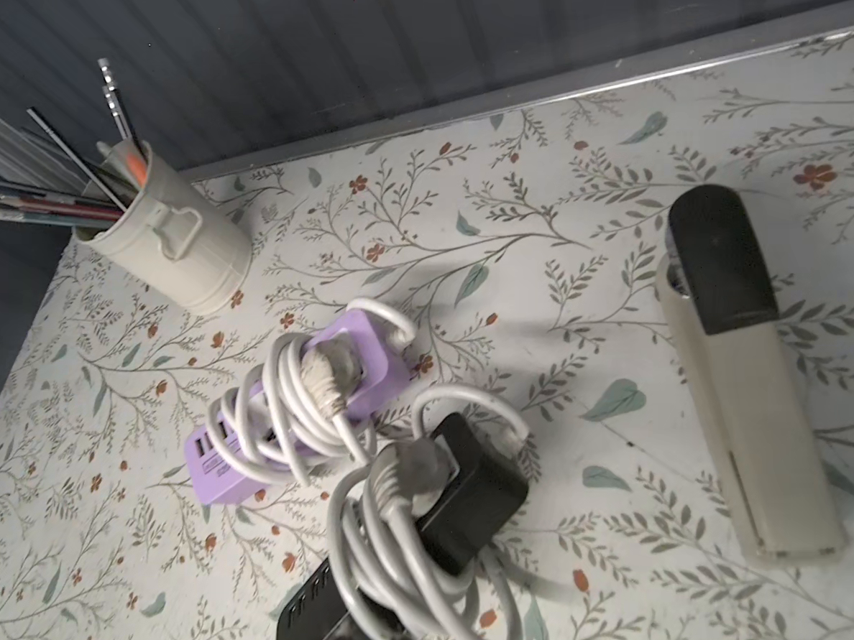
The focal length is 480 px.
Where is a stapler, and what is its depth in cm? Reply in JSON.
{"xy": [749, 387], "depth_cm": 18.8}
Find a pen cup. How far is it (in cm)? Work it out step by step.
Location: (172, 245)
Opposite edges: (129, 204), (238, 287)
Span in the image = √((238 − 129)² + (287 − 204)²) = 137 px
Real span ≈ 10.7 cm
Distance from the camera = focal length × real span / span in the image = 480 × 10.7 / 137 = 37.5 cm
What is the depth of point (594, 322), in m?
0.273
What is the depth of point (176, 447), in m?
0.419
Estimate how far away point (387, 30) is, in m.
0.373
